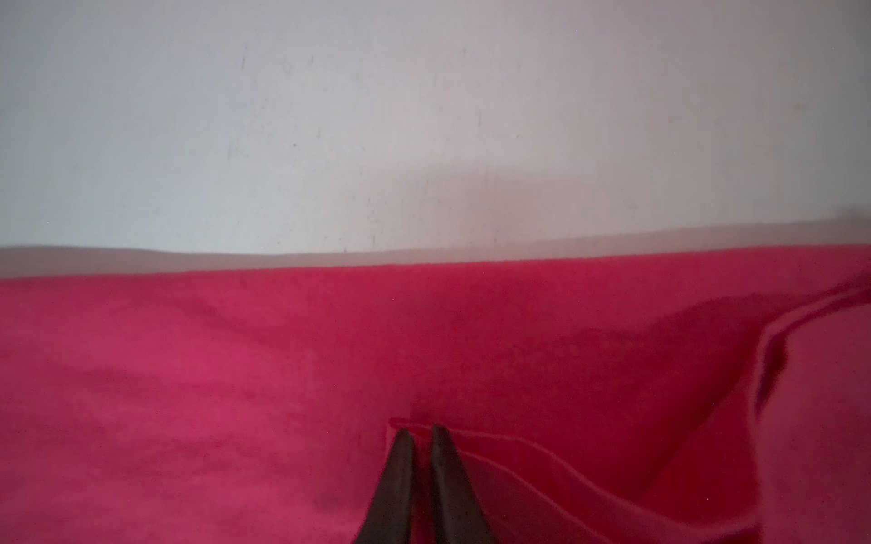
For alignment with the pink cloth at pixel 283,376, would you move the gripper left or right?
left
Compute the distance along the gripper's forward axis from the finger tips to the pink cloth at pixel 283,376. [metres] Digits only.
0.013
